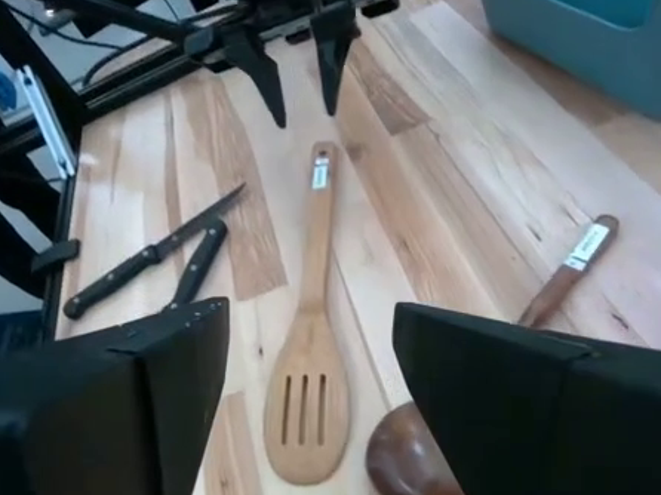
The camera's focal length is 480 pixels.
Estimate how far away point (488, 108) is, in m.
0.426
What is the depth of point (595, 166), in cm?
35.3
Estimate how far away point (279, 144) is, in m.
0.506
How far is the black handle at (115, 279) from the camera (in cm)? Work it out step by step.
Actual size: about 10.4 cm
Endpoints: (65, 314), (156, 251)
Size in the image = sqrt((156 - 65)^2 + (314 - 251)^2) = 111 px
Depth = focal length * actual size / size in the image = 480 * 10.4 / 111 = 45.0 cm
